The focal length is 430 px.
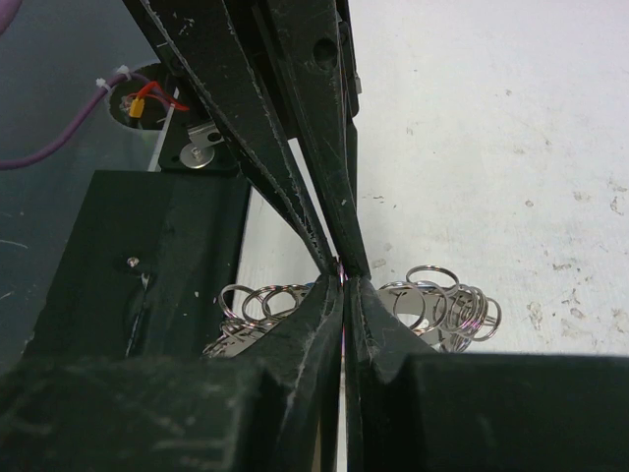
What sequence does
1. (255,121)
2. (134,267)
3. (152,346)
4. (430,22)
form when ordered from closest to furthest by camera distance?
(255,121), (152,346), (134,267), (430,22)

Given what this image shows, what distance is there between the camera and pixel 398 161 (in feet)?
1.252

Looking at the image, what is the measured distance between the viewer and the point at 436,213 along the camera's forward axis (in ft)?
1.156

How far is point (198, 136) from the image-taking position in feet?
1.249

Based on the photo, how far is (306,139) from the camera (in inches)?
5.50

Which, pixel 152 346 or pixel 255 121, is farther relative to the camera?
pixel 152 346

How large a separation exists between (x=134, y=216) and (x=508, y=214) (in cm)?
31.1

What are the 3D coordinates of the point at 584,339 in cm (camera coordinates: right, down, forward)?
(19.7, 7.6, 29.4)

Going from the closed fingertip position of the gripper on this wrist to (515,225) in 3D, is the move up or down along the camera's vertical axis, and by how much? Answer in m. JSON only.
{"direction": "up", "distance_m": 0.027}

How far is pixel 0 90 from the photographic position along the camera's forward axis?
44.3cm

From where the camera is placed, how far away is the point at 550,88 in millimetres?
422

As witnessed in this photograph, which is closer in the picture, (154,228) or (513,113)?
(154,228)

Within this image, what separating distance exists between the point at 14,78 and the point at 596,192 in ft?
1.873

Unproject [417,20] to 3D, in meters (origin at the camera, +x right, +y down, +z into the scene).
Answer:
(0.119, -0.250, 0.482)

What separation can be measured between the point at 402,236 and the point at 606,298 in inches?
6.47

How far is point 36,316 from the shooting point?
0.325 metres

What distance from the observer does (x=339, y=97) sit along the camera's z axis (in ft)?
0.449

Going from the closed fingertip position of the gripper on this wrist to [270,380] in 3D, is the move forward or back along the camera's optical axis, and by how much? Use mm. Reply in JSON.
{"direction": "back", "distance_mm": 108}

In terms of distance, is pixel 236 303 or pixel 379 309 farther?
pixel 236 303

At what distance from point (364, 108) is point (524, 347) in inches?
10.20

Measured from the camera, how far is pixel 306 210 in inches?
5.69

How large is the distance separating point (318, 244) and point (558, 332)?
9.55 inches

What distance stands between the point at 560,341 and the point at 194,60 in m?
0.300

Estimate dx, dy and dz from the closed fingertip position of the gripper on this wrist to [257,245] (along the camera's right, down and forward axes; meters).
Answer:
(-0.055, -0.011, 0.197)

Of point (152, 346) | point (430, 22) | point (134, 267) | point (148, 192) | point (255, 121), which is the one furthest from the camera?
point (430, 22)

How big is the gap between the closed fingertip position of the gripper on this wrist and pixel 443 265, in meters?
0.202

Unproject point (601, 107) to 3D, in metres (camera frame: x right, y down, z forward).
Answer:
(0.292, -0.131, 0.406)
